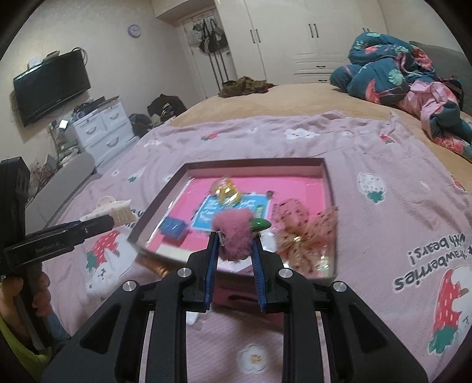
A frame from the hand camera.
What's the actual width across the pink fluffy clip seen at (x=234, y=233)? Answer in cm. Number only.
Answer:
2.3
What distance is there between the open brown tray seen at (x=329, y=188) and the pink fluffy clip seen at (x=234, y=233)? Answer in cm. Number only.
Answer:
20.2
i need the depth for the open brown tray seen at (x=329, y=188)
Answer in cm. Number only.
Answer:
25.1
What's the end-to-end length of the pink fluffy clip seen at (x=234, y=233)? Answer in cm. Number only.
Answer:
3.7
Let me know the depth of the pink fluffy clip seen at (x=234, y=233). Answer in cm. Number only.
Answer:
11.6
